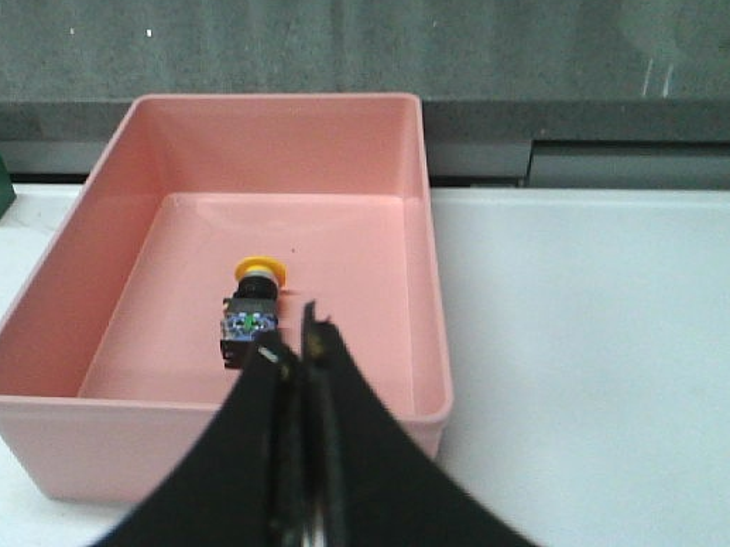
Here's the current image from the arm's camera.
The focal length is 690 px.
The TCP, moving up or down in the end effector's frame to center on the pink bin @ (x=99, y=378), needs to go 0.209 meters down.
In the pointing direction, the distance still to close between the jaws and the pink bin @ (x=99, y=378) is 0.294 meters.
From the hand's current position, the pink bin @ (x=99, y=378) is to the left.
